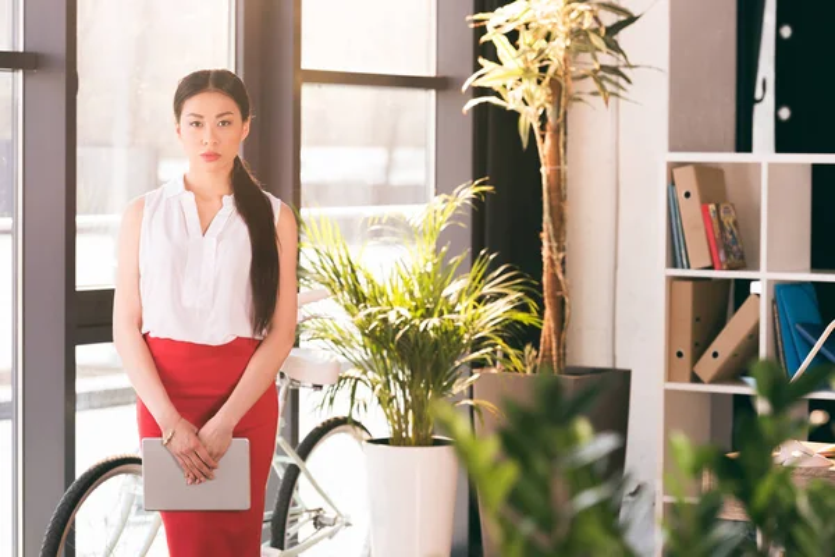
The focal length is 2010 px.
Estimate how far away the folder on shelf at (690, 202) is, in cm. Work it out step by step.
Opposite edges: (691, 164), (711, 267)
True span ≈ 35.7 cm
Apparent span = √((711 - 691)² + (267 - 164)²) = 105 px
Depth = focal length · true span / apparent span = 2010 · 35.7 / 105 = 683.4 cm
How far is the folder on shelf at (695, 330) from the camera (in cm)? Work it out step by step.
Opposite edges: (696, 279), (692, 382)
True span ≈ 35.6 cm
Apparent span = √((696 - 692)² + (382 - 279)²) = 103 px
Depth = focal length · true span / apparent span = 2010 · 35.6 / 103 = 694.7 cm
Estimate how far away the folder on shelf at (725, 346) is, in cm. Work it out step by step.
Opposite edges: (759, 297), (698, 378)
True span ≈ 34.7 cm
Apparent span = √((759 - 698)² + (378 - 297)²) = 101 px
Depth = focal length · true span / apparent span = 2010 · 34.7 / 101 = 690.6 cm
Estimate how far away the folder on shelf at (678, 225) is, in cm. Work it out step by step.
Opposite edges: (668, 185), (683, 269)
True span ≈ 29.4 cm
Apparent span = √((683 - 668)² + (269 - 185)²) = 85 px
Depth = focal length · true span / apparent span = 2010 · 29.4 / 85 = 695.2 cm
